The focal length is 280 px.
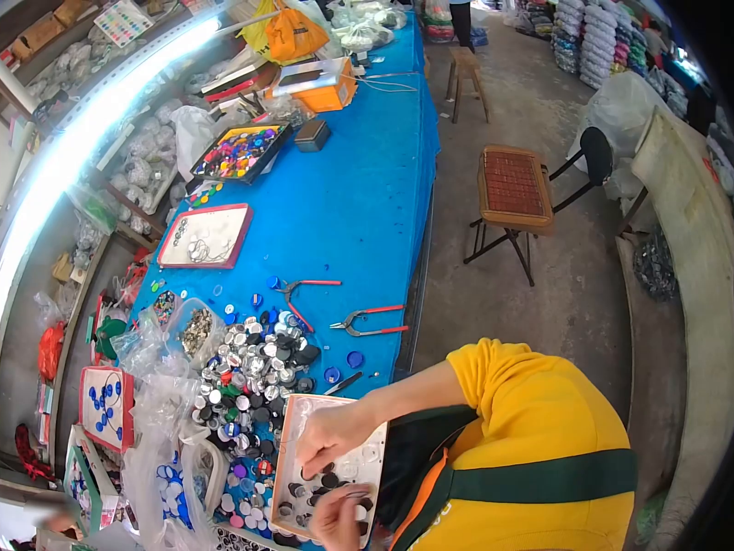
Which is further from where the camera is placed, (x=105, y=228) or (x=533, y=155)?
(x=105, y=228)

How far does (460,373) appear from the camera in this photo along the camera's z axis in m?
0.329

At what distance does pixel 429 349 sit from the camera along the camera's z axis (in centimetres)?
106.9

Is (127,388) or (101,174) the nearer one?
(127,388)

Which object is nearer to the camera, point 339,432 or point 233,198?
point 339,432

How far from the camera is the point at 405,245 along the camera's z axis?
60.4 centimetres

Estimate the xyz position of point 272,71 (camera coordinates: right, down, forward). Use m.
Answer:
(-0.344, -0.832, 0.870)

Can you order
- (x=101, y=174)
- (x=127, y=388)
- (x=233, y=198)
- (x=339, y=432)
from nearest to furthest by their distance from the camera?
1. (x=339, y=432)
2. (x=127, y=388)
3. (x=233, y=198)
4. (x=101, y=174)

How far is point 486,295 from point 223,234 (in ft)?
3.239

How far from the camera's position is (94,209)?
3.060 feet

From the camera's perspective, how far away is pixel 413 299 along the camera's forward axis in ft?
3.522

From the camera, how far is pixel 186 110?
1.240 m

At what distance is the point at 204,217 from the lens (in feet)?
2.561

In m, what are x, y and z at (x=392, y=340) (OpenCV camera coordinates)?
(0.051, 0.123, 0.527)

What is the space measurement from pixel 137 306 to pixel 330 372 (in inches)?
28.05

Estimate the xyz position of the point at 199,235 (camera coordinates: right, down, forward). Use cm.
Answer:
(-51.4, -13.0, 75.9)

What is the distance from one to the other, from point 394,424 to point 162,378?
0.478 meters

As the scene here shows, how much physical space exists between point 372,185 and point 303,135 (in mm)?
291

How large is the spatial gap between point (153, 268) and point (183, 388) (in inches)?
21.34

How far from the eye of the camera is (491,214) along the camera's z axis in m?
0.765

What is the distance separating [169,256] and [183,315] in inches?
9.85

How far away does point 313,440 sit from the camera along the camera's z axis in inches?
10.70

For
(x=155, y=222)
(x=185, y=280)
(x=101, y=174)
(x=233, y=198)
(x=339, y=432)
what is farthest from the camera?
(x=155, y=222)
